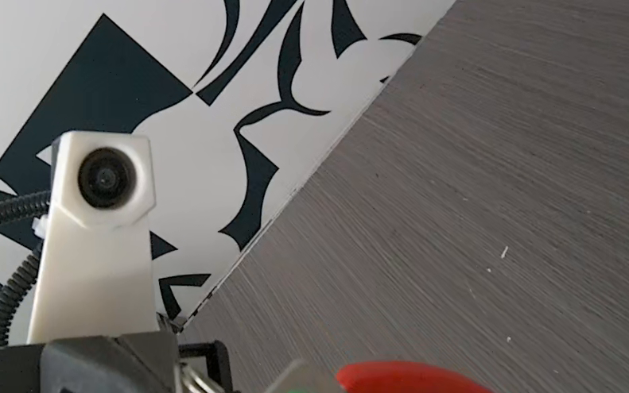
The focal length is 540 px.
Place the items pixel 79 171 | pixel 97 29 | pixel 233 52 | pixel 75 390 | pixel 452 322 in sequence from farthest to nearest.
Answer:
pixel 233 52 > pixel 97 29 > pixel 452 322 > pixel 79 171 > pixel 75 390

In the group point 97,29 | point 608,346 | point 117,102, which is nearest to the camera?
point 608,346

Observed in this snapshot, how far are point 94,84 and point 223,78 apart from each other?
0.152m

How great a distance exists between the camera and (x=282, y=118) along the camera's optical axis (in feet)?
2.262

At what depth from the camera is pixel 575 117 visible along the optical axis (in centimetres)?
49.7

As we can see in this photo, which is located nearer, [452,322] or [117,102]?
[452,322]

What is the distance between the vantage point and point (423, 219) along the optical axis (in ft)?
1.752

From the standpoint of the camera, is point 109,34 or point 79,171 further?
point 109,34

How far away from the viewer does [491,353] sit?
0.439 metres

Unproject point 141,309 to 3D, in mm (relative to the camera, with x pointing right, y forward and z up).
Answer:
(-63, 184, -38)

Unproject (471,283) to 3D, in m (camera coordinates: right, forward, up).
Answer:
(0.122, 0.477, -0.067)

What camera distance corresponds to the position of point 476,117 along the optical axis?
55.6 centimetres

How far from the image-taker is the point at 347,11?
670 millimetres

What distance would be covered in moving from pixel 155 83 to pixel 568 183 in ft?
1.345

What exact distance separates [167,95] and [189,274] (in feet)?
0.806

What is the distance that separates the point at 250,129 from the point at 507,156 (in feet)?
0.976

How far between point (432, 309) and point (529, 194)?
119 millimetres

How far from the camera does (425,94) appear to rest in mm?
612

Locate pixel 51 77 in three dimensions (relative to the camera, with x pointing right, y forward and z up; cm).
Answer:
(-28.2, 52.6, 12.0)

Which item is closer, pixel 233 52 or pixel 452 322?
pixel 452 322

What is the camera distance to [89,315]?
6.83 inches

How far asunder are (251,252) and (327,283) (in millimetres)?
130

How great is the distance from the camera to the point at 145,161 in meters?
0.189
